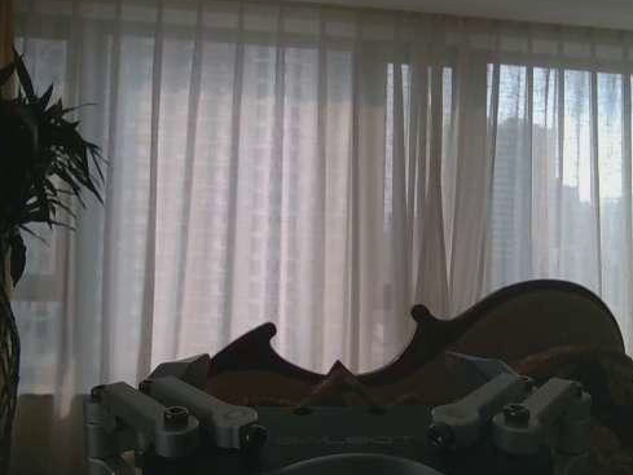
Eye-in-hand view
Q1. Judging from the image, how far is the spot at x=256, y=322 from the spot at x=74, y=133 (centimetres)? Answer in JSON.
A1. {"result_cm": 114.6}

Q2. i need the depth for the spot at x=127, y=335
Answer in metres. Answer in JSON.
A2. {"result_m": 2.306}

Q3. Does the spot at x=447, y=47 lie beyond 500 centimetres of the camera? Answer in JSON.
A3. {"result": false}

